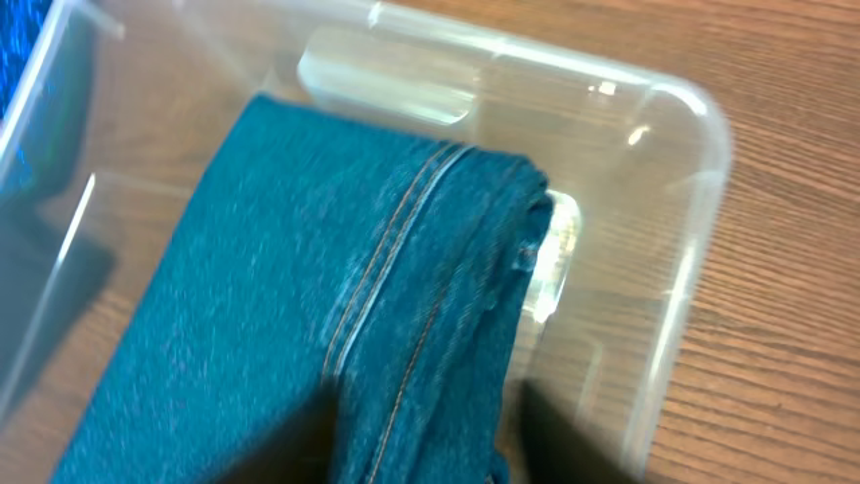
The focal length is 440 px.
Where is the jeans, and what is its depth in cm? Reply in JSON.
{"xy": [339, 246], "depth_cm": 20.2}
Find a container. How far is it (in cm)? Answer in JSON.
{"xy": [422, 74], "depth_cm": 19.2}
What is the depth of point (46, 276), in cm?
31.9
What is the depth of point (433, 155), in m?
0.200
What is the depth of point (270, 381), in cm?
21.1
